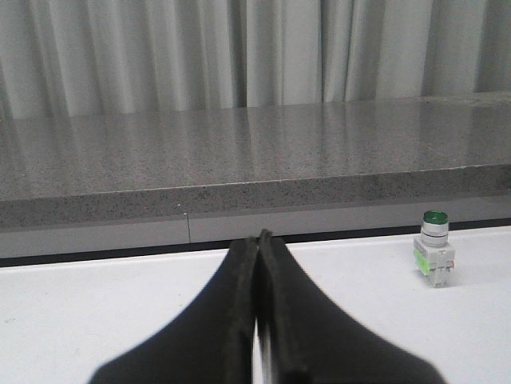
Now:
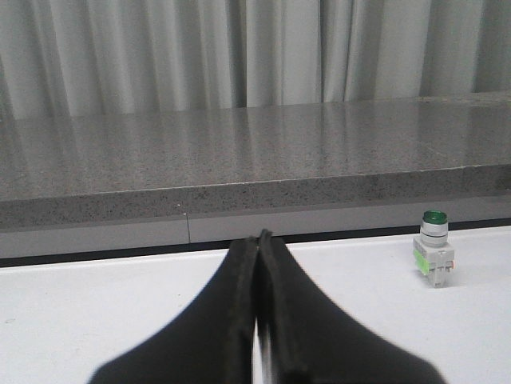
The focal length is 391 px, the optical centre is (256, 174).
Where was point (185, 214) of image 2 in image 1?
[186, 214]
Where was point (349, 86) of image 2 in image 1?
[349, 86]
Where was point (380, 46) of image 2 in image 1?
[380, 47]
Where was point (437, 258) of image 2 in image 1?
[438, 257]
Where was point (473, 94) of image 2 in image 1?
[474, 94]
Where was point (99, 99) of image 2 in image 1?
[99, 99]
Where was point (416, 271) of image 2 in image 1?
[416, 271]
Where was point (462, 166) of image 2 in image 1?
[462, 166]
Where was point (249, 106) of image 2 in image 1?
[249, 106]
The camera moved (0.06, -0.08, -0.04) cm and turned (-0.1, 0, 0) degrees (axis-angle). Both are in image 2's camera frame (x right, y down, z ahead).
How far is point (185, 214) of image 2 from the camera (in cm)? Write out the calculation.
In image 1: (186, 214)
Lens distortion: small
Without the rotation = (186, 214) rotated by (0.1, 0, 0) degrees = (186, 213)
Parallax in x = 186 − 185 = 1 px, too small to triangulate
Depth by eye ≈ 53.1 cm
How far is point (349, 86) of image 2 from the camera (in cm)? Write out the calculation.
In image 1: (349, 86)
Lens distortion: small
Without the rotation = (349, 86) rotated by (0.1, 0, 0) degrees = (349, 85)
Parallax in y = 85 − 86 = -1 px, too small to triangulate
Depth by eye ≈ 111.3 cm
